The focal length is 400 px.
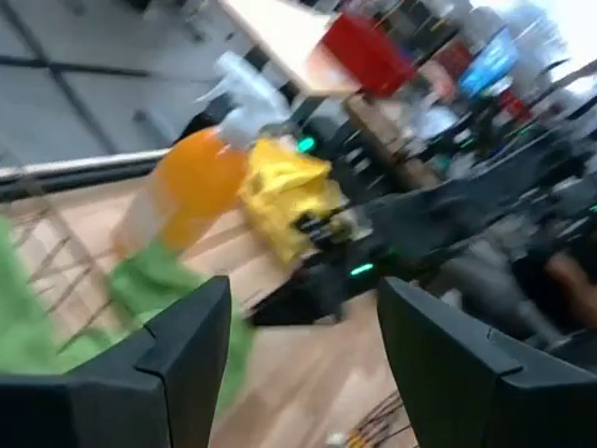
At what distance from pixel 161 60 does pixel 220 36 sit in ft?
3.694

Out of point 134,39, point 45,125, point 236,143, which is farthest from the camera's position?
point 134,39

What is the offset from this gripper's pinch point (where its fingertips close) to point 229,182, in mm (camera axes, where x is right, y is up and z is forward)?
(-72, 61, 286)

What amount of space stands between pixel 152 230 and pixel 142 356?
38.1cm

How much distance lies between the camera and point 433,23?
129.38 inches

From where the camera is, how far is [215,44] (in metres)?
3.835

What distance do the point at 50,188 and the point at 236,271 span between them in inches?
10.47

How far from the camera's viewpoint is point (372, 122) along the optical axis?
6.470 ft

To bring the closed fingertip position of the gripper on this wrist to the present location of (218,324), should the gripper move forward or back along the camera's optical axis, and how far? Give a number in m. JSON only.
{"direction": "back", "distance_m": 0.024}

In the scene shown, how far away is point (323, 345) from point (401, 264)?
27.9 cm

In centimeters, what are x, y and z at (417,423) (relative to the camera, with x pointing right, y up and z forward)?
(2.5, -4.2, 8.6)

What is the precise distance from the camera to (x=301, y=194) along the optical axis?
700 millimetres

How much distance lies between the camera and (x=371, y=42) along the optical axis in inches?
83.61

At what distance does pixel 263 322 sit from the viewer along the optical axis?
422mm

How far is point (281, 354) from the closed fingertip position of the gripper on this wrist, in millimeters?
461

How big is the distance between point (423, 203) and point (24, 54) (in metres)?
2.395

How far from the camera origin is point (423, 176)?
1860mm

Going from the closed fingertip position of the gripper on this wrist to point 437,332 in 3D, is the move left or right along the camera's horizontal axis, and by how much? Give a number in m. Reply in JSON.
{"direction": "right", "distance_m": 0.023}

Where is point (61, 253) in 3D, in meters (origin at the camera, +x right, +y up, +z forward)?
(-0.261, -0.032, 0.425)

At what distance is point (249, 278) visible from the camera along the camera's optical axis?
59.6 cm

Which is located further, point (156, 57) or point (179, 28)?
point (179, 28)

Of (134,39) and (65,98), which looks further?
(134,39)

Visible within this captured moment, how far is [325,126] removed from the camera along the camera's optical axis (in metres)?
2.399

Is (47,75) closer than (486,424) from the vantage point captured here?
No

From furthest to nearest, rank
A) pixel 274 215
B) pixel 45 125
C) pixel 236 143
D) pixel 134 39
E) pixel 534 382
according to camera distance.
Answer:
pixel 134 39 > pixel 45 125 > pixel 274 215 > pixel 236 143 > pixel 534 382

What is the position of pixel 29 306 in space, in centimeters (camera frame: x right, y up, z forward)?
(-21.1, -6.5, 30.0)

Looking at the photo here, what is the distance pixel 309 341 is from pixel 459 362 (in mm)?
547
